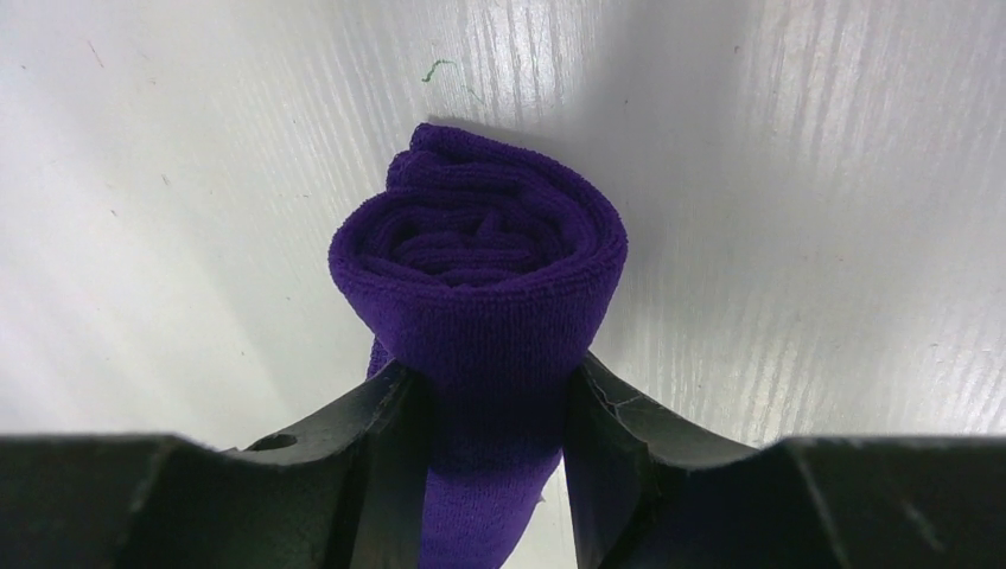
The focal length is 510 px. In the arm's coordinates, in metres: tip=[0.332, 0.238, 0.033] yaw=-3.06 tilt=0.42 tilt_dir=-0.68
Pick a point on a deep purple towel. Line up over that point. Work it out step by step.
Deep purple towel: pixel (476, 255)
Where the gripper would land: (494, 343)
Error right in the picture ≈ -0.005 m
Error up in the picture ≈ 0.029 m
Picture right, in the arm's axes = (cos(yaw), sin(yaw)) = (cos(-3.06), sin(-3.06)) = (-0.997, -0.082)
Picture up, in the arm's axes = (-sin(yaw), cos(yaw)) = (0.082, -0.997)
Move = error right × picture right + error up × picture up = -0.005 × (-0.997, -0.082) + 0.029 × (0.082, -0.997) = (0.007, -0.029) m
Target = tip + move = (0.332, 0.238) + (0.007, -0.029) = (0.339, 0.209) m
Length of the move = √(0.007² + (-0.029)²) = 0.030 m
Already lined up (within 0.02 m)? 0.030 ≥ 0.02, so no
